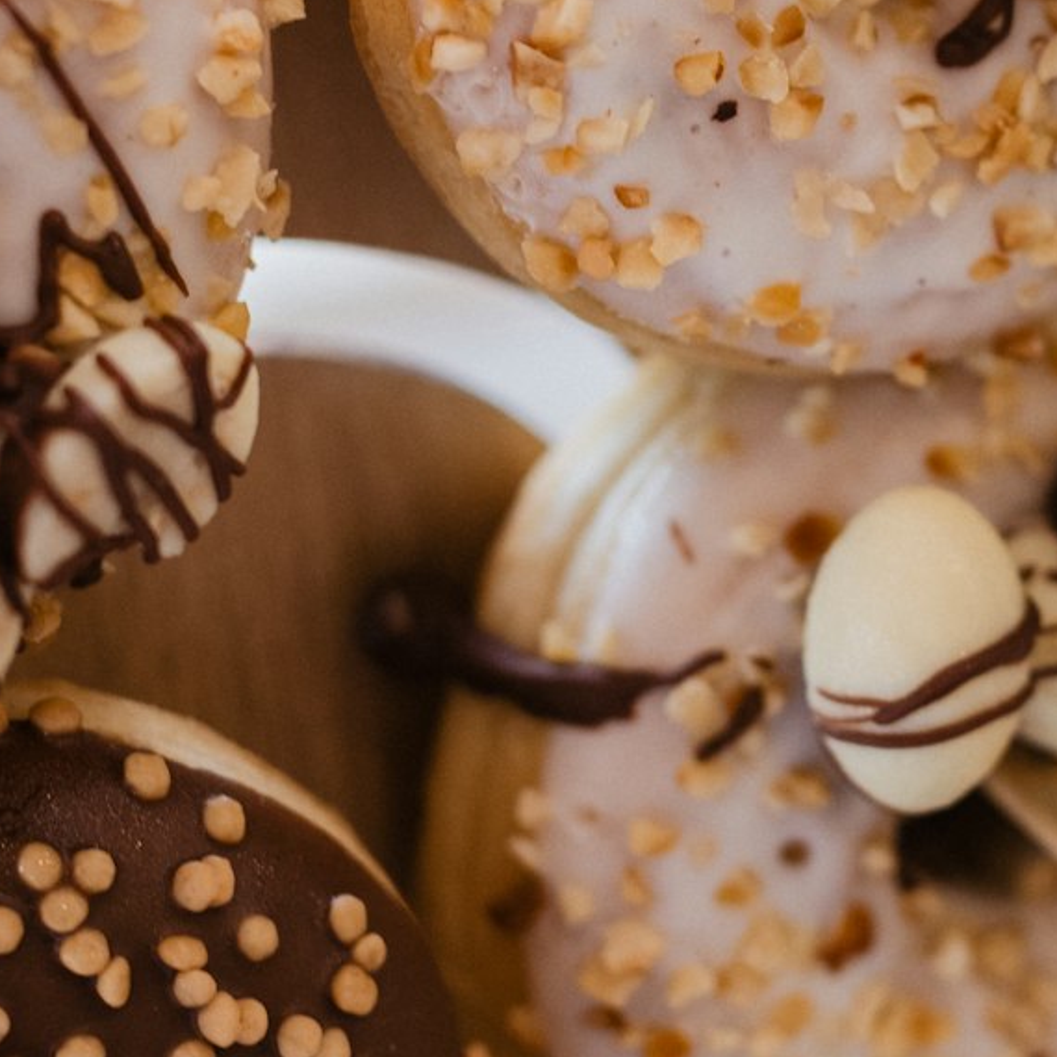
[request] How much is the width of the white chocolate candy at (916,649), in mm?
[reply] 19 mm.
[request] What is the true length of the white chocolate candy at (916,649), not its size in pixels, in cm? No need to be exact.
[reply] 3 cm.
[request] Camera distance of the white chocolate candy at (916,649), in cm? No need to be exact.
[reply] 35 cm.
